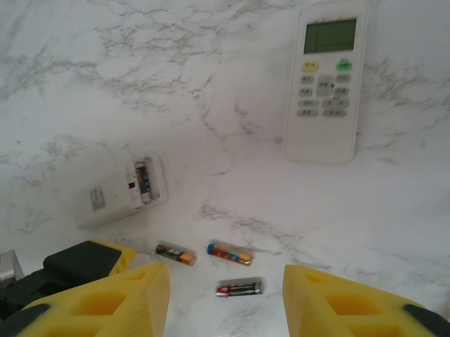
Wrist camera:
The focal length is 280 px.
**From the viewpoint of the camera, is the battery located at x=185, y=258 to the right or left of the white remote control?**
left

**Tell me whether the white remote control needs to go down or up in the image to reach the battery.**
down

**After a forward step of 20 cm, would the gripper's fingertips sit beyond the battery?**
yes

